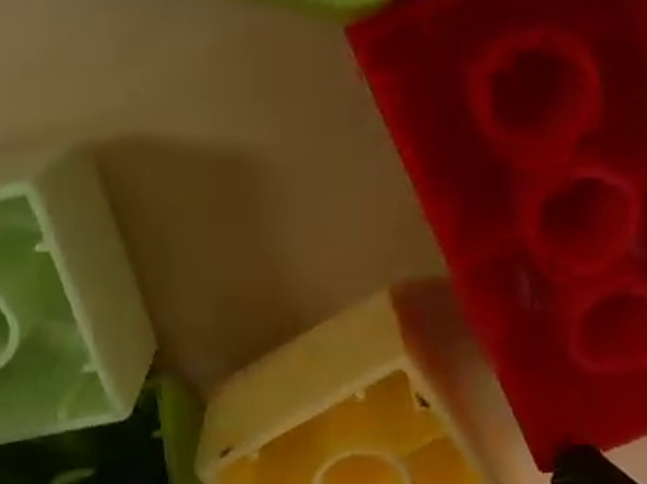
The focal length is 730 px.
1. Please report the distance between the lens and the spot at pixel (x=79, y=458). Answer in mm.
It's 110 millimetres away.
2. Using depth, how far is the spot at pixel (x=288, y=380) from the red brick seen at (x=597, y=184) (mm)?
About 51 millimetres.
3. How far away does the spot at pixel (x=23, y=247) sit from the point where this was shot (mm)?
It's about 99 millimetres away.
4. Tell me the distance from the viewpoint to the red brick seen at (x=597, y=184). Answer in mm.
Roughly 86 millimetres from the viewpoint.
